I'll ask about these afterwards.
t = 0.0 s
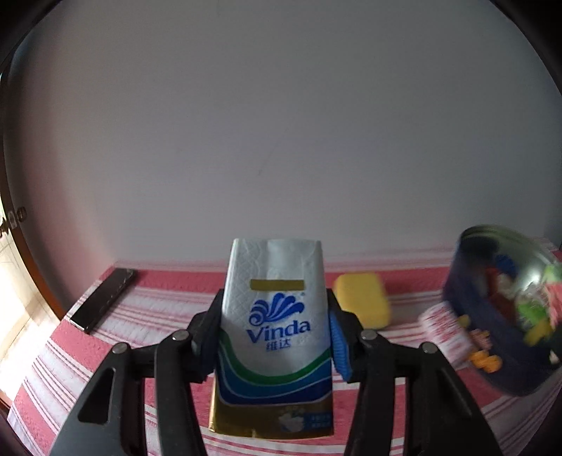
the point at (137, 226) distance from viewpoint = 326 mm
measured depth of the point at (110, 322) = 221 mm
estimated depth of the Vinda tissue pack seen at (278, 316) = 87 mm
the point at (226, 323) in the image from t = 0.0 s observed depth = 86 mm
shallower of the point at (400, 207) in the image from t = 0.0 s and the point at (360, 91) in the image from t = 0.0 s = The point at (360, 91) in the image from t = 0.0 s
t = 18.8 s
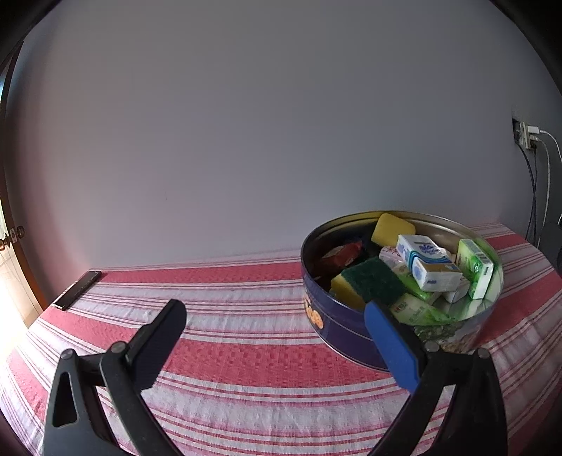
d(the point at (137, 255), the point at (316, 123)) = 505 mm
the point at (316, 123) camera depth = 327 mm
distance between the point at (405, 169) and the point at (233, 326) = 399 mm
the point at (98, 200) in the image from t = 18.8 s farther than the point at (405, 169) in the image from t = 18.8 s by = 60 mm
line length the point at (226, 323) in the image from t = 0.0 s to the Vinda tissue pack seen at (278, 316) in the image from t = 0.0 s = 23 mm
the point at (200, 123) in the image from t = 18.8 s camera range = 335 mm
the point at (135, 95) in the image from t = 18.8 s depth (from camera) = 300 mm
